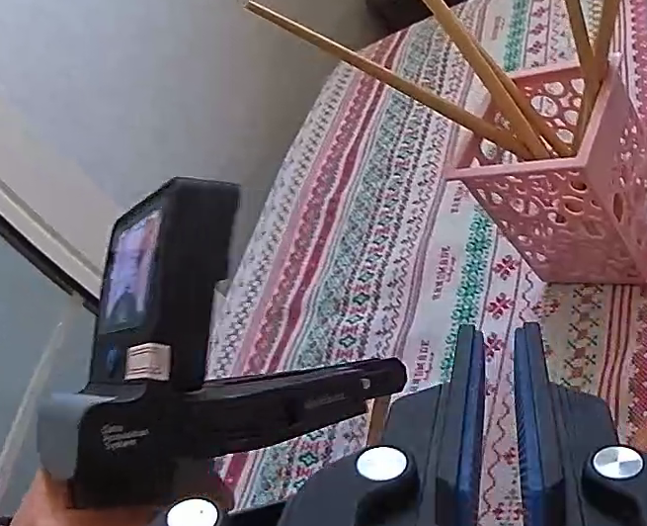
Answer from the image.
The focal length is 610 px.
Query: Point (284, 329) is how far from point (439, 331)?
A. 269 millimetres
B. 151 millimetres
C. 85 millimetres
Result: B
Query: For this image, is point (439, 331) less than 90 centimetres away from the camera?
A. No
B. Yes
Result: B
